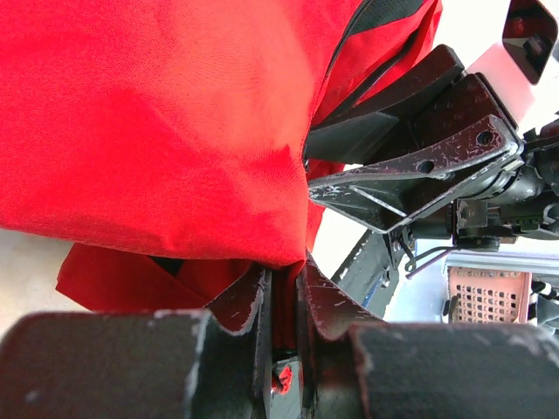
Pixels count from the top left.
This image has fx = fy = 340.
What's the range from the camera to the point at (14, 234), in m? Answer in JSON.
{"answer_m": 0.12}
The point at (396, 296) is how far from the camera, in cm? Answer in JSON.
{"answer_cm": 49}
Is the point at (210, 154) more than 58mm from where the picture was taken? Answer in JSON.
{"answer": true}
